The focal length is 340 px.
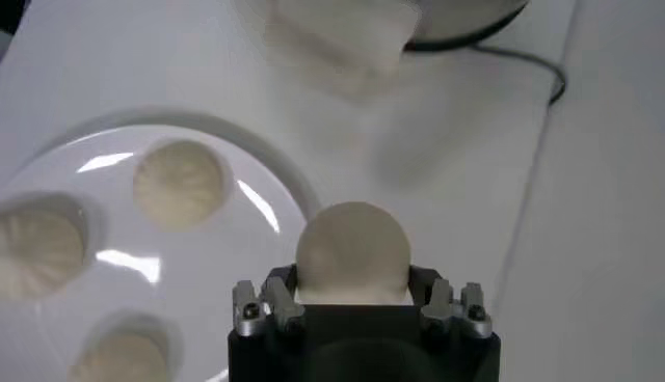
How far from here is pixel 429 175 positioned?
0.429 meters

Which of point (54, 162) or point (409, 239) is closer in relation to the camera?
point (54, 162)

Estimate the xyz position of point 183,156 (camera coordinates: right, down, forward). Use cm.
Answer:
(-14.5, -3.4, 32.0)

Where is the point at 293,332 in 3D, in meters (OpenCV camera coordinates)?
(-0.018, 0.060, 0.146)

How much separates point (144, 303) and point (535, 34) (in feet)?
1.958

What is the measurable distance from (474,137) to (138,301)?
435mm

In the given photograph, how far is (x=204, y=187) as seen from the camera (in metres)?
0.322

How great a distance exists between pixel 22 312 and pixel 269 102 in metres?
0.313

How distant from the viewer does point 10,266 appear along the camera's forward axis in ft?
0.880

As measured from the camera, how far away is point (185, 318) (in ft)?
1.155

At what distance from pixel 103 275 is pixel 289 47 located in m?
0.311

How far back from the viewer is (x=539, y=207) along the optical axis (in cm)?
46.5

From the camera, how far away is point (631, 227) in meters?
0.505

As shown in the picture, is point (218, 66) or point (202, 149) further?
point (218, 66)

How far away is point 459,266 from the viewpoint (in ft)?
1.430

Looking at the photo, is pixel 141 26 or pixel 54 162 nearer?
pixel 54 162

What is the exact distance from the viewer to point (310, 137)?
1.292ft
